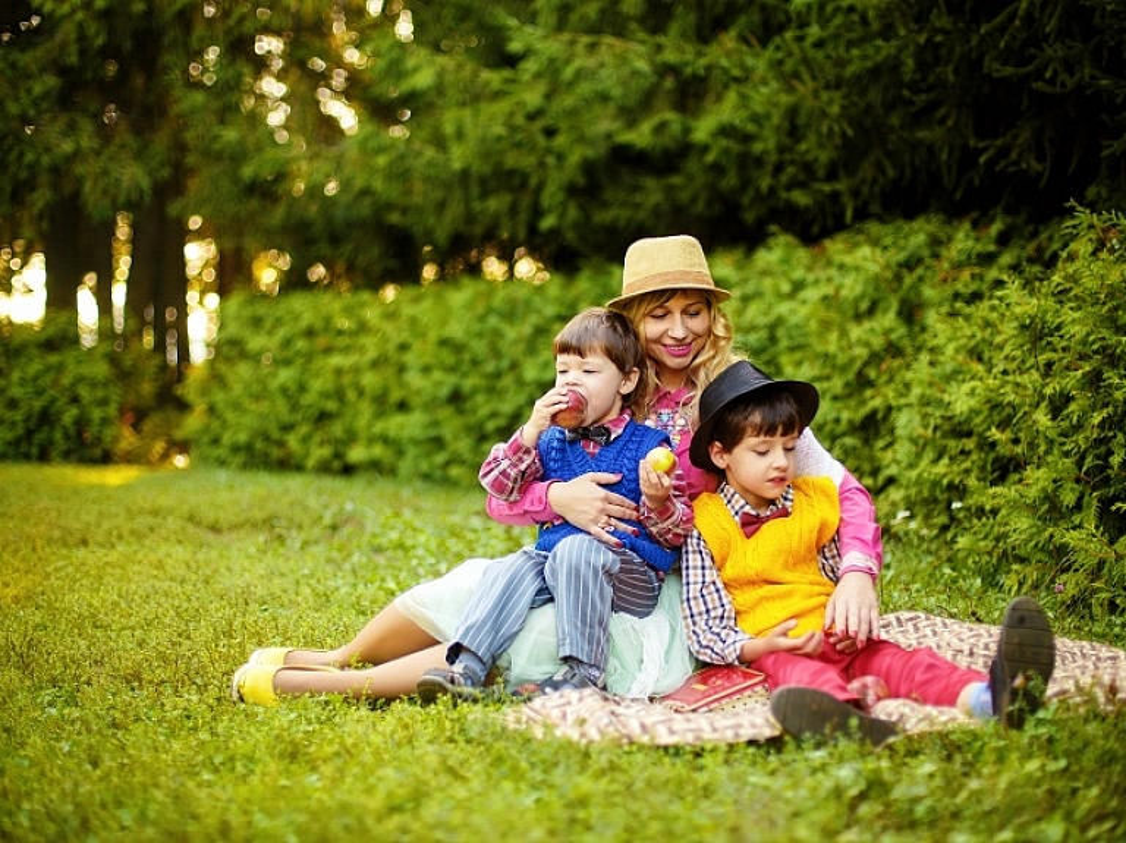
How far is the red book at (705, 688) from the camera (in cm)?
393.4
